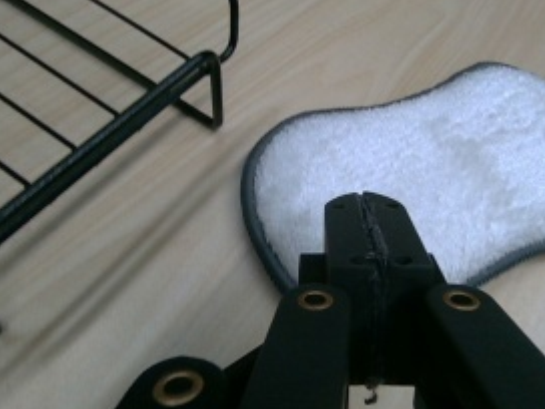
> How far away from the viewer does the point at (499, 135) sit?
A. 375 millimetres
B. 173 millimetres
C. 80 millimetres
B
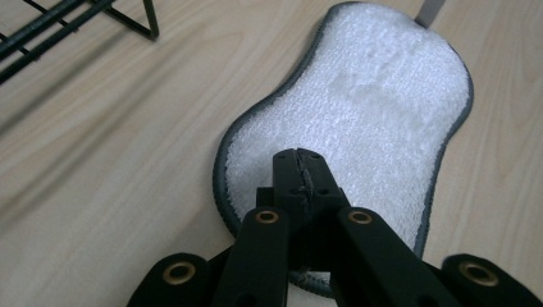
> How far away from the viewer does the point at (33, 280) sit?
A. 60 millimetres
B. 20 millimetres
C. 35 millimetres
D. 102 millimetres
D
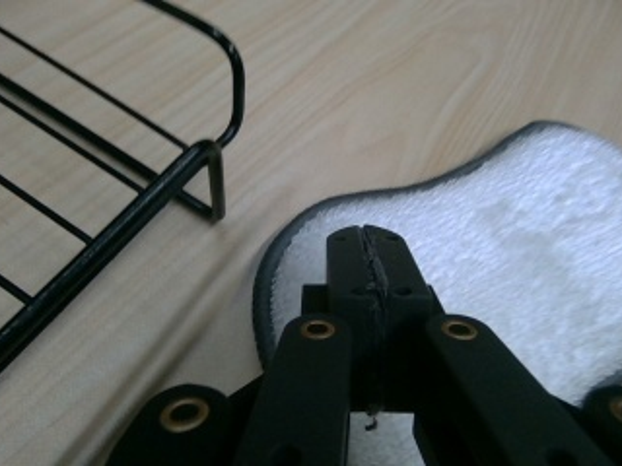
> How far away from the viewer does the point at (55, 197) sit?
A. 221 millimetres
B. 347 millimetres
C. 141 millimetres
C
